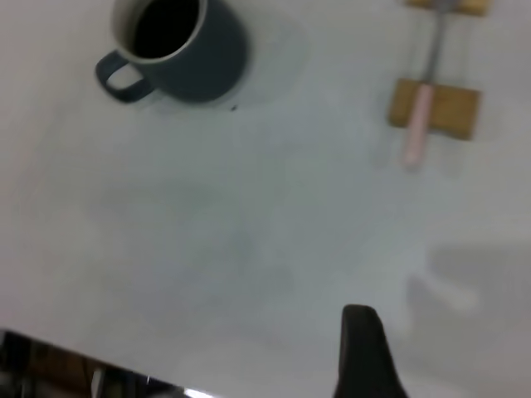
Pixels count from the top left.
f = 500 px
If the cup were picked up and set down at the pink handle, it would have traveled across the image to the right.
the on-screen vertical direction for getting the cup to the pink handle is down
